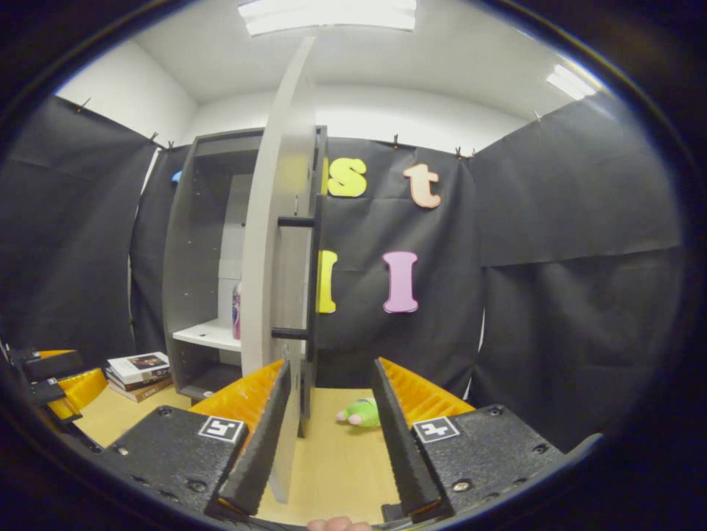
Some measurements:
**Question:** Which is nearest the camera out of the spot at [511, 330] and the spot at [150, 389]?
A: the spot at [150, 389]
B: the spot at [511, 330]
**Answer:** A

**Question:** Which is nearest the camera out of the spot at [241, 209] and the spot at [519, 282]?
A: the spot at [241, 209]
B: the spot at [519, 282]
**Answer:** A

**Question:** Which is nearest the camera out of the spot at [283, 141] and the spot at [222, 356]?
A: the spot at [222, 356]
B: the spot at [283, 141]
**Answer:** B

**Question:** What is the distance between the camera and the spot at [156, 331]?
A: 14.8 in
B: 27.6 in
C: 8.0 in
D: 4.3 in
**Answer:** B

